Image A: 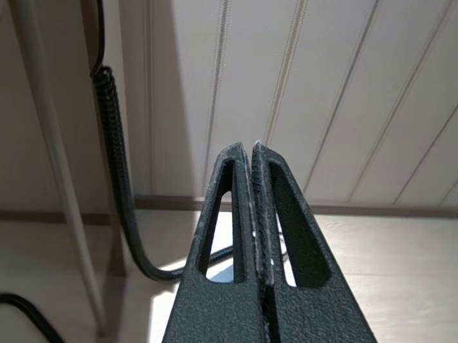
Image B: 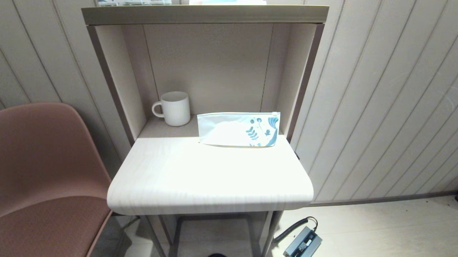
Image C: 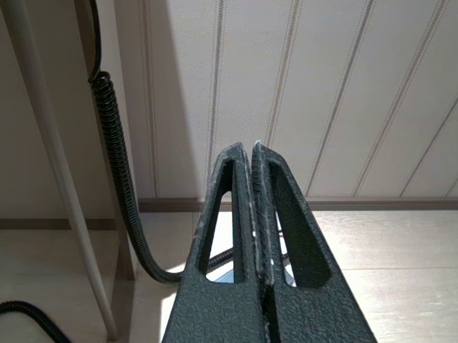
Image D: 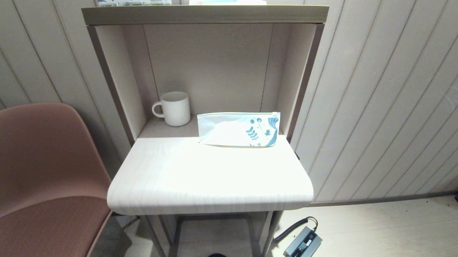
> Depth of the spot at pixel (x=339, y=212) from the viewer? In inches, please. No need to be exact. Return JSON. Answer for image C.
{"answer_in": 43}
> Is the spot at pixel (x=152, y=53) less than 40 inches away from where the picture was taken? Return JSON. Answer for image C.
{"answer": true}
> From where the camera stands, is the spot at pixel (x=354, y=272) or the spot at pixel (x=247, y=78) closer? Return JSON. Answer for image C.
{"answer": "spot at pixel (x=247, y=78)"}
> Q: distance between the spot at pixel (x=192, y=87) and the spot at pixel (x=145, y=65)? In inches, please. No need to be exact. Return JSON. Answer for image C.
{"answer_in": 4}
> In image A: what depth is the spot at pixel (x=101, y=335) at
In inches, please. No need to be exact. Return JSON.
{"answer_in": 33}
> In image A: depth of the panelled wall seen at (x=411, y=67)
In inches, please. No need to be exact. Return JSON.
{"answer_in": 30}
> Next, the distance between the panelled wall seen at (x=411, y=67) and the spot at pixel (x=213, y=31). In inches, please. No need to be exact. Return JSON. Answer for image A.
{"answer_in": 14}
